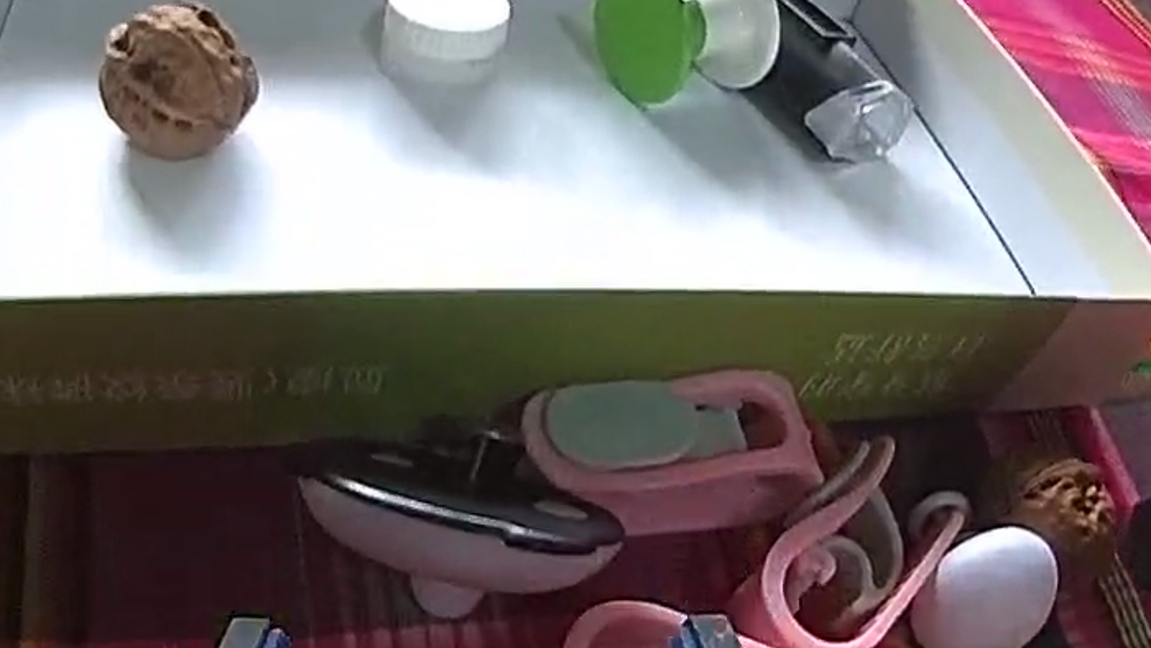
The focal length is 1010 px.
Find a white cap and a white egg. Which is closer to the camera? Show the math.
White cap: pixel (446, 27), depth ~ 20.3 cm
White egg: pixel (984, 592), depth ~ 14.0 cm
Depths: 14.0 < 20.3
Closer: white egg
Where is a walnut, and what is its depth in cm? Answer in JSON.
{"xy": [178, 76], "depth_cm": 17.5}
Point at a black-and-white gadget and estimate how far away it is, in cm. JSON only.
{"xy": [459, 527], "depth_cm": 12.0}
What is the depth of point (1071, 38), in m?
0.319
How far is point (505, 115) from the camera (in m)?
0.216
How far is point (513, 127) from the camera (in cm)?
21.4
